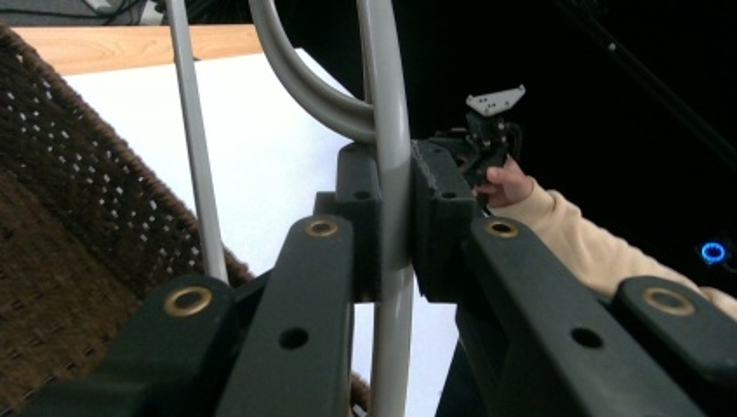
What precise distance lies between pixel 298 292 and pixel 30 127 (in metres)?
0.291

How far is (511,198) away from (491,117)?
126 mm

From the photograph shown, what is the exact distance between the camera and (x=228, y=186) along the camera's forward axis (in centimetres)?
40.4

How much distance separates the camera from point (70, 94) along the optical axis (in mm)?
219

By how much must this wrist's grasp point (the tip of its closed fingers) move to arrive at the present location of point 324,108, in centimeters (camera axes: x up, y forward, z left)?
(2.9, 1.7, 1.9)

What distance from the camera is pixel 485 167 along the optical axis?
0.494 m

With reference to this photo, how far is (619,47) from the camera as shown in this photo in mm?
1040

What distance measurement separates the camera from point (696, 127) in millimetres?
1061

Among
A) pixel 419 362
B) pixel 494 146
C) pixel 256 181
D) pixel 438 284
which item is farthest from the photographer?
pixel 494 146

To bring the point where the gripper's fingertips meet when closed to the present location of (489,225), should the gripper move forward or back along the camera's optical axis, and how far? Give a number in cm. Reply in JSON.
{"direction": "back", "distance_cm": 2.6}

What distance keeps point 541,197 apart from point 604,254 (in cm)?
11.9

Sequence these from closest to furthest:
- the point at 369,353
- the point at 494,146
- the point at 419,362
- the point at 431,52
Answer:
the point at 369,353 < the point at 419,362 < the point at 494,146 < the point at 431,52

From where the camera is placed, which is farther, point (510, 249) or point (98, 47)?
point (98, 47)

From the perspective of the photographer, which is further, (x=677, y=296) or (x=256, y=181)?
(x=256, y=181)

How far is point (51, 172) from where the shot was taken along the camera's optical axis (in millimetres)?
263

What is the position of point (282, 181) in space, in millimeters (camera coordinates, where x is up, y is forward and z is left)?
(33, 459, 105)

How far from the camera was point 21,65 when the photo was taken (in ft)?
0.732

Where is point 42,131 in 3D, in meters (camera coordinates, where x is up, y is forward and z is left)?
(0.051, 0.244, 0.213)

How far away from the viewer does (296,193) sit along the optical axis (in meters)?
0.460

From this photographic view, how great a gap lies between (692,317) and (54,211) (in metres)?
0.363

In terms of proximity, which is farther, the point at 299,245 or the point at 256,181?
the point at 256,181

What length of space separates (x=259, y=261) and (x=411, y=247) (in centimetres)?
29.1

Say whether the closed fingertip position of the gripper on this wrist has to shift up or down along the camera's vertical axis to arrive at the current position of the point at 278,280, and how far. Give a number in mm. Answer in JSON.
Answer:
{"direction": "down", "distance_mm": 17}

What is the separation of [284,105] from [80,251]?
35.9cm

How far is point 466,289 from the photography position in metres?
0.084

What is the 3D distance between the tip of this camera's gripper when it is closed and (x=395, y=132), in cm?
1.7

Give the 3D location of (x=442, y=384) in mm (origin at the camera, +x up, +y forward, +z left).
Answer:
(-187, 399, -78)
